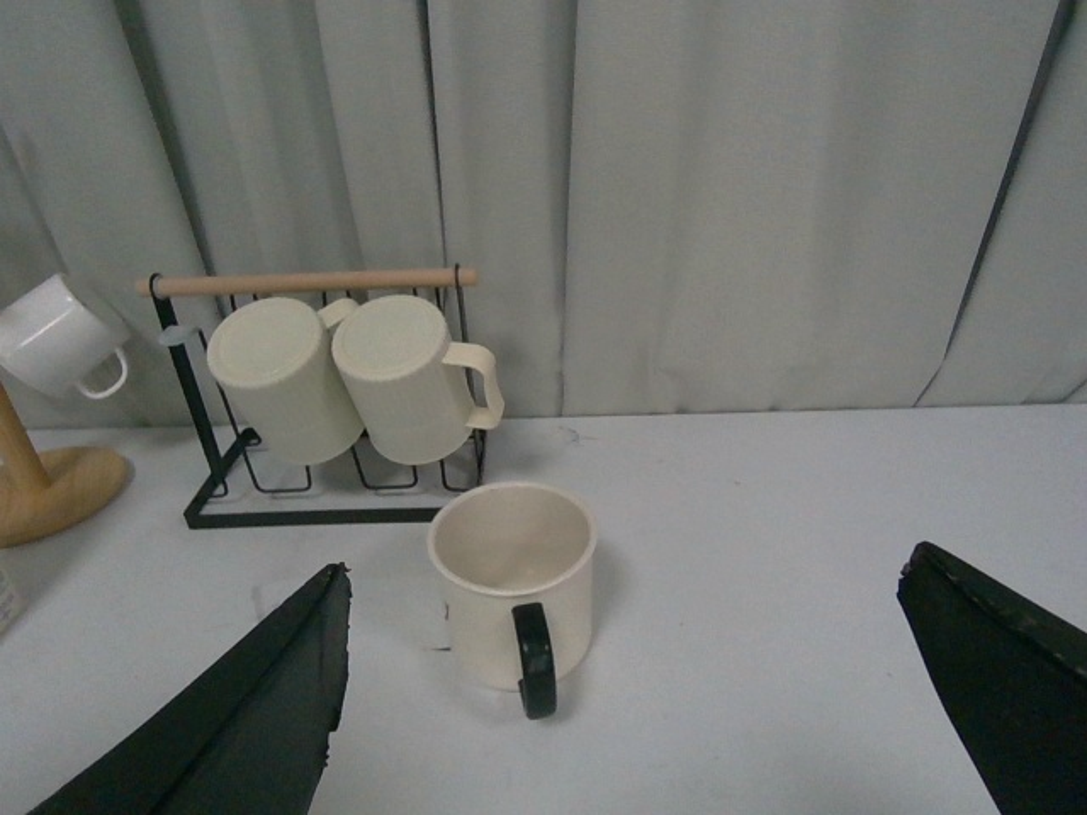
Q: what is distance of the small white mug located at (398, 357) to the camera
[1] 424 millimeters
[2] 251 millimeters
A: [1] 424 millimeters
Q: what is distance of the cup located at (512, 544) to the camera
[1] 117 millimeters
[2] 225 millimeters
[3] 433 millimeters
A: [3] 433 millimeters
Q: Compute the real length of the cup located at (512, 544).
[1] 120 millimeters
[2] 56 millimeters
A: [1] 120 millimeters
